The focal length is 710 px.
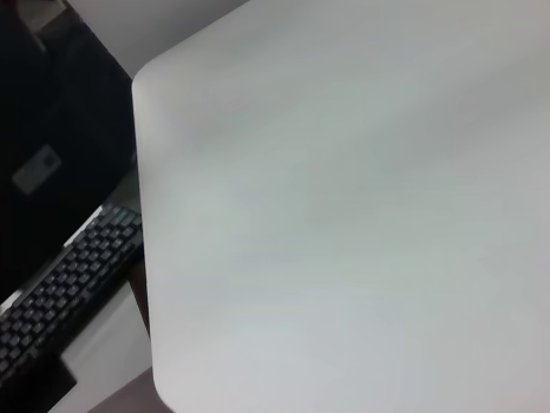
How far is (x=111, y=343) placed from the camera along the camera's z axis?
2.665 feet

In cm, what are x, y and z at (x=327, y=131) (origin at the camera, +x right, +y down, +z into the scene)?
(3.8, -5.5, 52.0)

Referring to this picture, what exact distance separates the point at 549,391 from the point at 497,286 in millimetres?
65

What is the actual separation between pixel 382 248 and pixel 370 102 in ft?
0.45

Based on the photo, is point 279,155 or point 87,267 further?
point 87,267

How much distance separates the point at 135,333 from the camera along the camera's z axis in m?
0.81

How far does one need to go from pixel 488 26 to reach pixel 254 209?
20.9 centimetres

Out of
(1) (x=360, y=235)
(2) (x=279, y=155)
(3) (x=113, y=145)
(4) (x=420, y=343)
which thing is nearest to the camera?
(4) (x=420, y=343)

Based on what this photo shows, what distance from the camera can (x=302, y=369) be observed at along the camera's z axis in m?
0.40

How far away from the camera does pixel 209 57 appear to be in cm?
67.4

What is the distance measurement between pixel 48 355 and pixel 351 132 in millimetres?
503

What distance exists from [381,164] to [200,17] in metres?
0.36

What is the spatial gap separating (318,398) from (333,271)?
0.08m

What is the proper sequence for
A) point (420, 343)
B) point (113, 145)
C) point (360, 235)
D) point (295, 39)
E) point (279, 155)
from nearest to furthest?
point (420, 343)
point (360, 235)
point (279, 155)
point (295, 39)
point (113, 145)

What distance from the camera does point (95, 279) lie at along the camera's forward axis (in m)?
0.86

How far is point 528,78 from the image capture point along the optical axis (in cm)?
45.2

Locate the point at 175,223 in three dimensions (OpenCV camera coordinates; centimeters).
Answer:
(-7.5, 1.3, 54.1)

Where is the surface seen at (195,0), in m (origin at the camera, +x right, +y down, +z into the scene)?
(-0.080, -0.208, 0.741)

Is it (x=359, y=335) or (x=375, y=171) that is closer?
(x=359, y=335)

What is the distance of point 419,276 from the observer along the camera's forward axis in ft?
1.30

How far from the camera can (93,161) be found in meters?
0.80

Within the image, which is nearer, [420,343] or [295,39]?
[420,343]

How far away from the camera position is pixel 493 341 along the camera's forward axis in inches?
13.78
